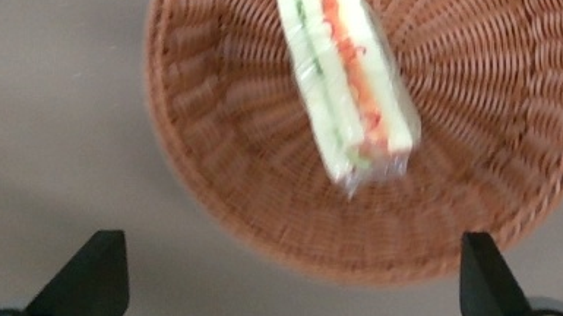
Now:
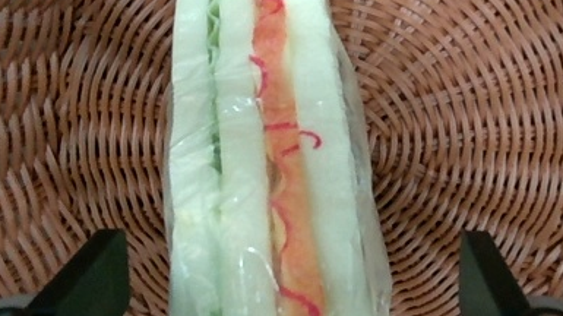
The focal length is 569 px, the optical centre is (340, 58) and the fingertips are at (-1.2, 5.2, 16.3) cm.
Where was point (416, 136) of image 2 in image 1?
[424, 48]
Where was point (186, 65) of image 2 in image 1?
[292, 31]
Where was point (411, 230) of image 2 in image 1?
[435, 104]
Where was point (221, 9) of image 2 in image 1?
[302, 0]
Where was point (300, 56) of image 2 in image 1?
[347, 12]
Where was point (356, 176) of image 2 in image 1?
[384, 62]
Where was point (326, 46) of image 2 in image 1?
[360, 6]
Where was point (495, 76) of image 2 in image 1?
[461, 4]
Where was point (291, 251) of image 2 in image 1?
[362, 98]
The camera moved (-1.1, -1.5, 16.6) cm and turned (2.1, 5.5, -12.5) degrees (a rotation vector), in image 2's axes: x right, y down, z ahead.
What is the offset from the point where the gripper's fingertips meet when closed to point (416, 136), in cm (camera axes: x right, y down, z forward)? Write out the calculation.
Same point in image 1: (424, 48)
Lens distortion: small
With the camera's turn undone = (424, 48) rotated by (-2.1, -5.5, 12.5) degrees = (367, 81)
Parallax in y = 81 - 136 = -55 px
Pixels from centre = 81 - 58 = 23 px
Depth = (focal length * move down - pixels from centre * move ahead) / parallax = (569 * (-1.5) - 23 * 16.6) / (-55) = (-853.5 - 381.8) / (-55) = -1235.3 / (-55) = 22.5 cm
Right of the camera = (x - centre x) * depth / focal length = (416 - 340) * 22.5 / 569 = 3.0 cm
Down from the camera = (y - centre y) * depth / focal length = (136 - 58) * 22.5 / 569 = 3.1 cm
Offset = (right, down, depth) - fingertips = (3.0, 3.1, 22.5) - (-1.2, 5.2, 16.3) = (4.2, -2.1, 6.2) cm
Is that point where the fingertips would close? no
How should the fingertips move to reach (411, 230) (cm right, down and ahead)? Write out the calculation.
Same point in image 1: (435, 104)
Lens distortion: small
With the camera's turn undone = (435, 104) rotated by (-2.1, -5.5, 12.5) degrees = (366, 138)
Parallax in y = 138 - 230 = -92 px
Pixels from centre = 138 - 58 = 80 px
Depth = (focal length * move down - pixels from centre * move ahead) / parallax = (569 * (-1.5) - 80 * 16.6) / (-92) = (-853.5 - 1328) / (-92) = -2181.5 / (-92) = 23.7 cm
Right of the camera = (x - centre x) * depth / focal length = (411 - 340) * 23.7 / 569 = 3.0 cm
Down from the camera = (y - centre y) * depth / focal length = (230 - 58) * 23.7 / 569 = 7.2 cm
Offset = (right, down, depth) - fingertips = (3.0, 7.2, 23.7) - (-1.2, 5.2, 16.3) = (4.2, 2.0, 7.4) cm
Is that point where the fingertips would close? no
